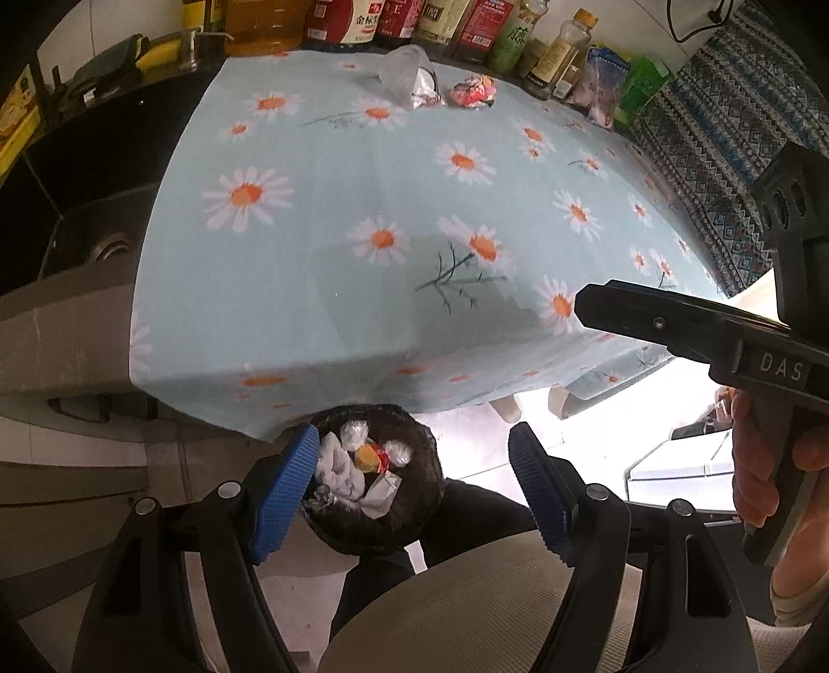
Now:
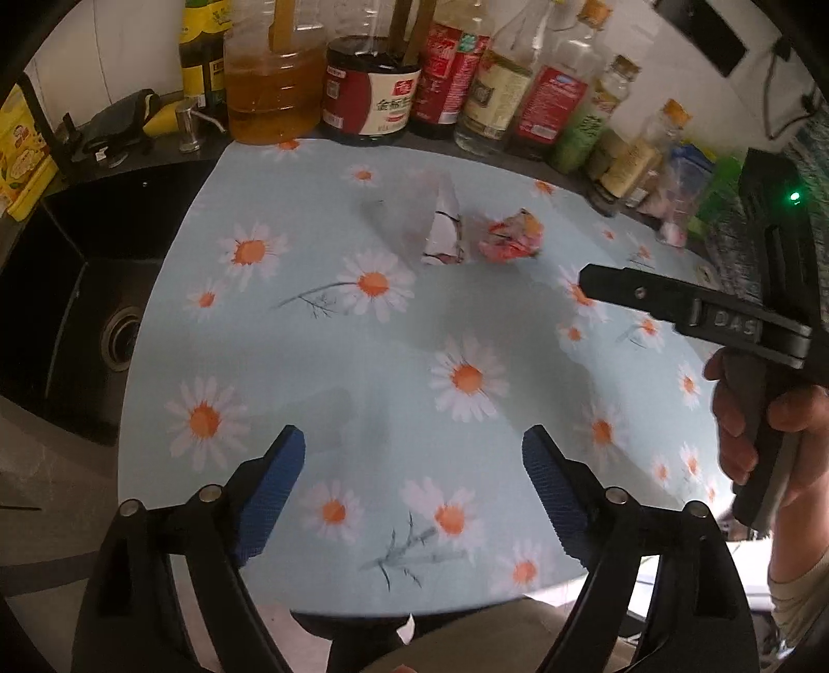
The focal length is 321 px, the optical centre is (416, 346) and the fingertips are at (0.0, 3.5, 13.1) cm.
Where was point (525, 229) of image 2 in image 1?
[483, 82]
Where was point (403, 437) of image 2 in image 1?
[427, 190]
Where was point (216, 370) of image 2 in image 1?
[254, 163]
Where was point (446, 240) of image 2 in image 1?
[427, 86]
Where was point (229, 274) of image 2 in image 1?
[256, 115]
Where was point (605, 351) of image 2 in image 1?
[562, 168]
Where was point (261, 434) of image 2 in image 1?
[306, 193]
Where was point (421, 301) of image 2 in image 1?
[415, 122]
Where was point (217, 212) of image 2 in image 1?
[233, 89]
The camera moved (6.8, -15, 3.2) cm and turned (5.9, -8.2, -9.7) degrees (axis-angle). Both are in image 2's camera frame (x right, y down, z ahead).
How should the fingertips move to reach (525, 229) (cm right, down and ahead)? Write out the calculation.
In image 1: (483, 82)
Lens distortion: too large to triangulate
Estimated depth ~ 23.4 cm
Right of the camera ~ 8.8 cm
Down from the camera ~ -9.3 cm
Offset = (right, down, depth) - fingertips = (8.8, -9.3, 23.4) - (0.0, 3.5, 13.1) = (8.8, -12.8, 10.3) cm
Is that point where the fingertips would close? no
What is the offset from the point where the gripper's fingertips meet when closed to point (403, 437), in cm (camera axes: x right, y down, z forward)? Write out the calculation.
In image 1: (427, 190)
Lens distortion: too large to triangulate
Estimated depth ~ 20.0 cm
Right of the camera ~ -0.8 cm
Down from the camera ~ 5.9 cm
Offset = (right, down, depth) - fingertips = (-0.8, 5.9, 20.0) - (0.0, 3.5, 13.1) = (-0.8, 2.4, 6.9) cm
Is that point where the fingertips would close? no
